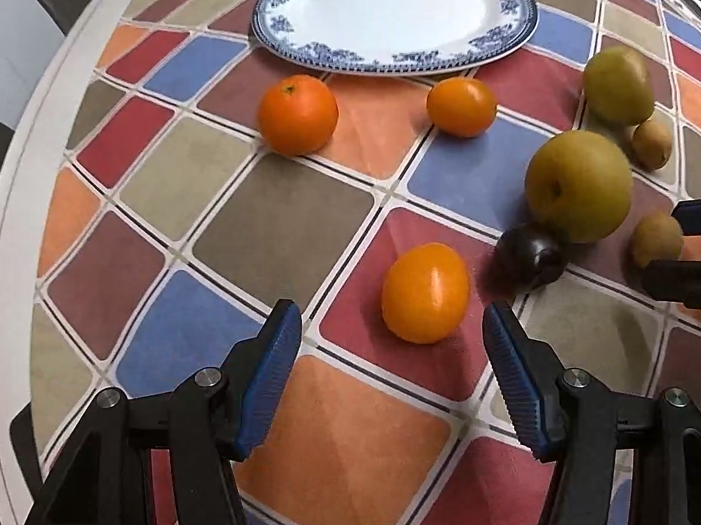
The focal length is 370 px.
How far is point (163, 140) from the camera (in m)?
0.192
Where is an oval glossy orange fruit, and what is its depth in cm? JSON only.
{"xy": [426, 293], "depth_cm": 12.1}
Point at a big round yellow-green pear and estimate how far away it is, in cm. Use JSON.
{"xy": [579, 184], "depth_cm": 12.4}
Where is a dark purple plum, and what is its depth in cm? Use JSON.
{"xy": [529, 256], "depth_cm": 12.9}
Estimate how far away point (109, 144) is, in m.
0.194
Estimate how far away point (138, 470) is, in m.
0.051
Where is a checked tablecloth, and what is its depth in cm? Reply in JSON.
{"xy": [283, 226], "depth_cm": 16.2}
